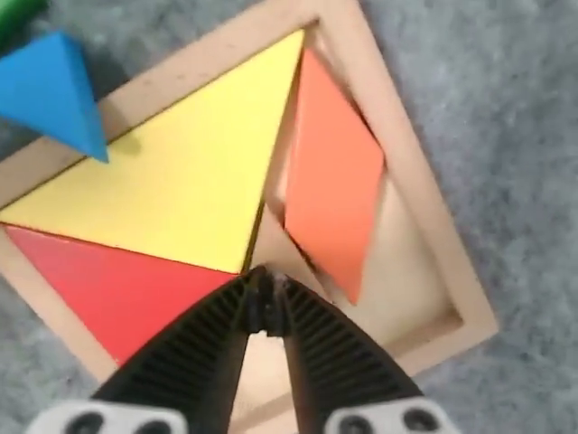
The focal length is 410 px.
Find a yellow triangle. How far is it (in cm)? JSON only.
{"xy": [175, 196], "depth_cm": 11.2}
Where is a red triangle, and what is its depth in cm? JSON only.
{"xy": [123, 293], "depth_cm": 12.0}
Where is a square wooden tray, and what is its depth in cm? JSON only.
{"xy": [430, 312], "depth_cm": 13.7}
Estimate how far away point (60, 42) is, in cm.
9.8
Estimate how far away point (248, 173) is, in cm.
11.1
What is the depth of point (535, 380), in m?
0.151
